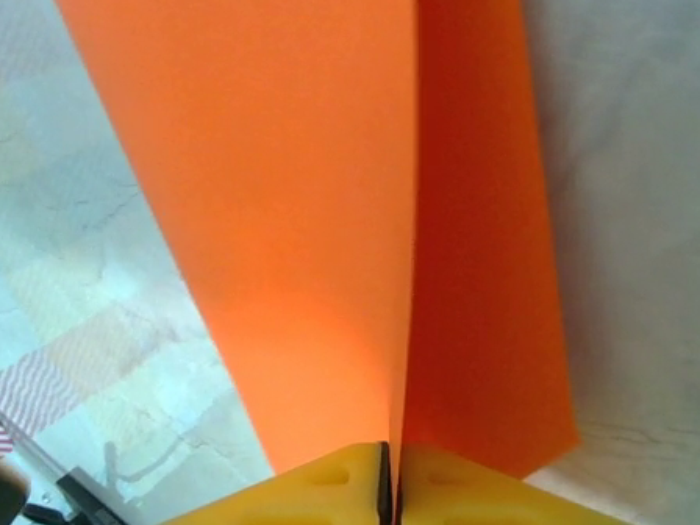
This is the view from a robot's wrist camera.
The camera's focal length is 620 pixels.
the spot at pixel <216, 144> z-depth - 11cm
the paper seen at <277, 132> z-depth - 10cm
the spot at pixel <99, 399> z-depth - 28cm
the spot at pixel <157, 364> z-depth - 20cm
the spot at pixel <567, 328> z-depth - 8cm
